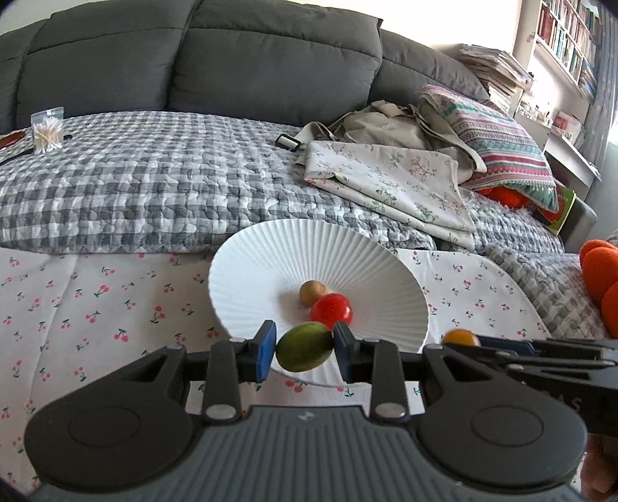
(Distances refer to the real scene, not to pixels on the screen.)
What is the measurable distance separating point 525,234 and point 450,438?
689 mm

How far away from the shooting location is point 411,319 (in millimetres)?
263

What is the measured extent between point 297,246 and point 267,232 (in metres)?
0.04

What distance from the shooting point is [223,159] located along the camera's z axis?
395mm

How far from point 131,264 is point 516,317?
0.50 m

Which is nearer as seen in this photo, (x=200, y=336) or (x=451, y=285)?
(x=200, y=336)

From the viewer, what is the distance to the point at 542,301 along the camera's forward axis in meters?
0.33

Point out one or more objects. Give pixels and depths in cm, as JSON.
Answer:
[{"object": "cherry-print cloth", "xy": [97, 304], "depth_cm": 23.0}, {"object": "green oval fruit", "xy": [304, 347], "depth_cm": 13.7}, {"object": "white ribbed plate", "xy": [251, 266], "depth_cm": 28.9}, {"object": "small brown fruit", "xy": [313, 292], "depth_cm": 27.9}, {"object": "striped pillow", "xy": [498, 142], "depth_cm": 52.7}, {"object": "red tomato", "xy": [331, 311], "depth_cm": 25.9}]

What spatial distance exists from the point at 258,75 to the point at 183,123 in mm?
254

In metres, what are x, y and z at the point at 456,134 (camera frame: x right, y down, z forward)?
(0.361, -0.298, 0.572)

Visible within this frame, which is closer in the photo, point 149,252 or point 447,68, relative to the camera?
point 149,252

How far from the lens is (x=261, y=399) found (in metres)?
0.20

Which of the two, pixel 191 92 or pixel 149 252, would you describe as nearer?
pixel 149 252

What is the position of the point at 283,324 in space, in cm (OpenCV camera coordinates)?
(-2.0, 6.0, 26.1)

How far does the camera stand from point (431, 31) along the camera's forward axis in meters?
0.85

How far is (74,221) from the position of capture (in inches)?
10.21

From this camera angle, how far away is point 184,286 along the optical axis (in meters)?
0.28

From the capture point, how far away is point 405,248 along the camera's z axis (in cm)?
38.2
